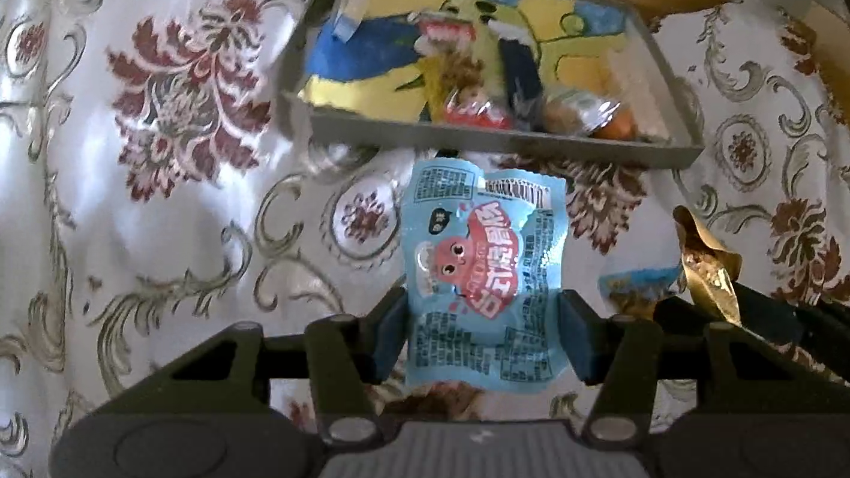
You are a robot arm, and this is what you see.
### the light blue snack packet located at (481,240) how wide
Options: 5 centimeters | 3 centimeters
5 centimeters

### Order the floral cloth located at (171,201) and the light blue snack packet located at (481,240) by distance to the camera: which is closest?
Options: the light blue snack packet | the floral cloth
the light blue snack packet

